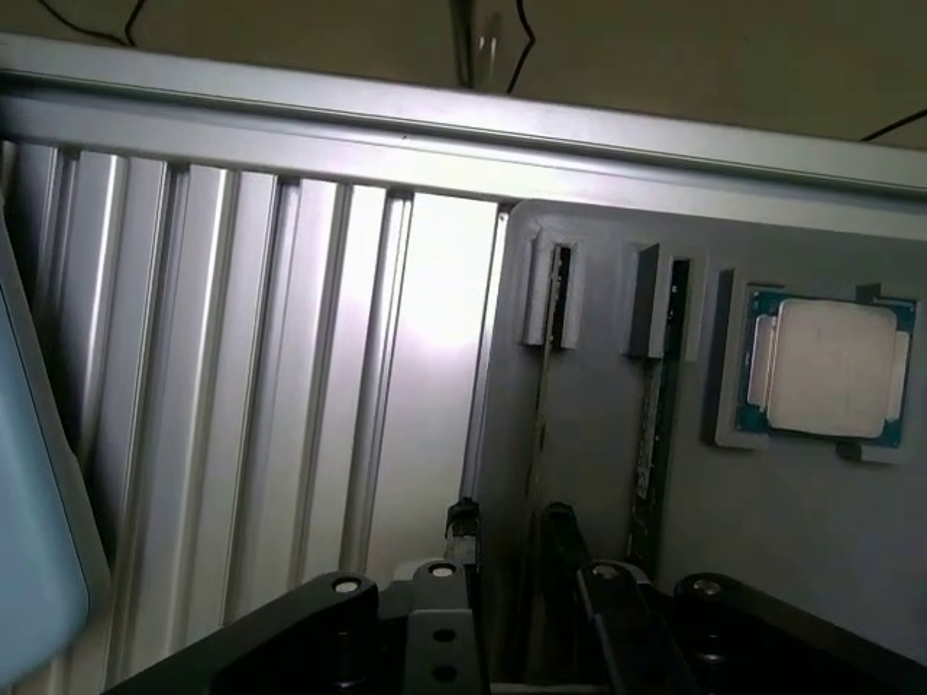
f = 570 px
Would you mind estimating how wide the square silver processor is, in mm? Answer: Roughly 48 mm.
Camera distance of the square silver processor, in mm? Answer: 176 mm, roughly.
